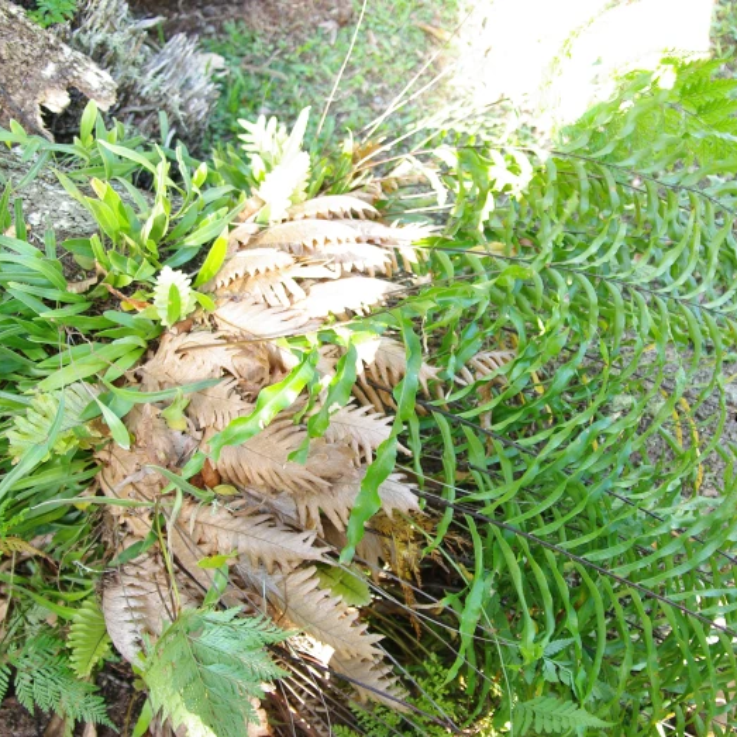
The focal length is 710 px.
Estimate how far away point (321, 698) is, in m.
1.562
